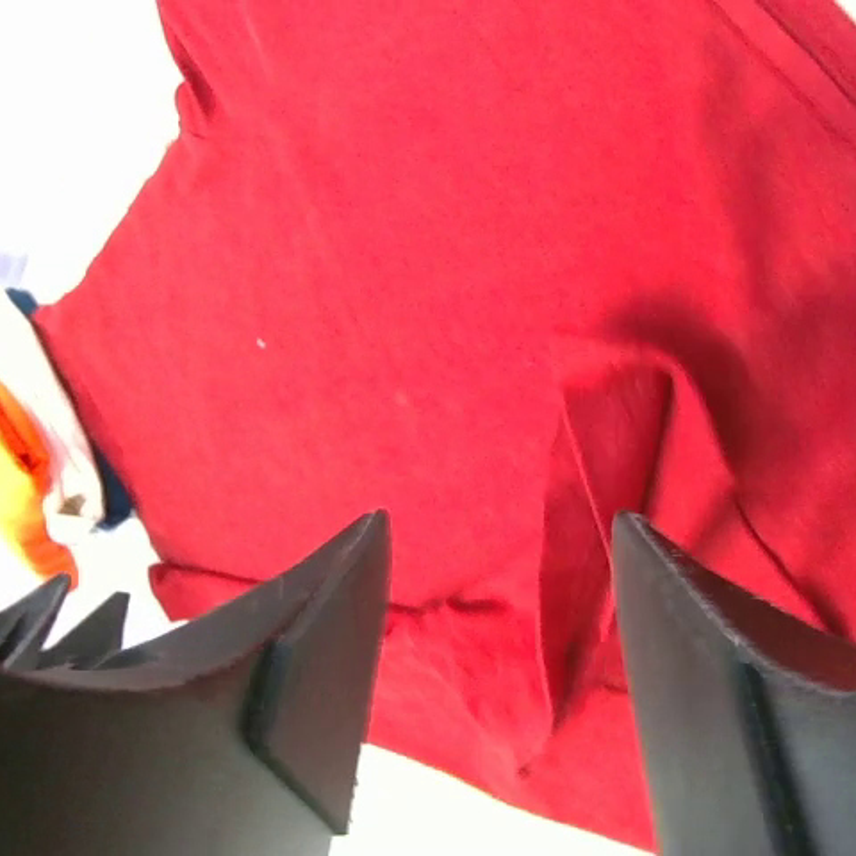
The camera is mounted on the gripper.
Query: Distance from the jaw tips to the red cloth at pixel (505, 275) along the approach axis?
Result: Still 4.1 inches.
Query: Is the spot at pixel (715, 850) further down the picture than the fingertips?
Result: Yes.
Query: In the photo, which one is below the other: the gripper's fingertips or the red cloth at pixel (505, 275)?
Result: The gripper's fingertips appear below the red cloth at pixel (505, 275) in the photo.
